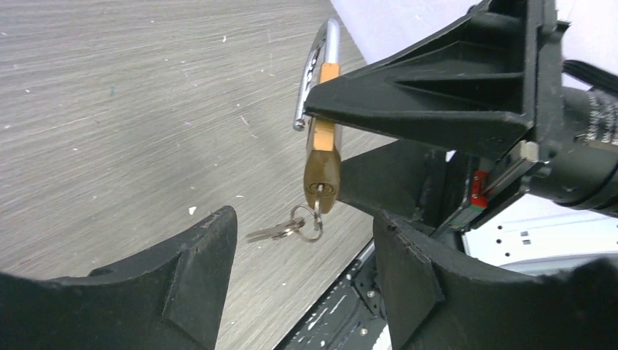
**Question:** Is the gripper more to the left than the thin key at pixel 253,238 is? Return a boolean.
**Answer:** false

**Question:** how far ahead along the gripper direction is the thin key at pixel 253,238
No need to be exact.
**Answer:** Estimated 113 millimeters.

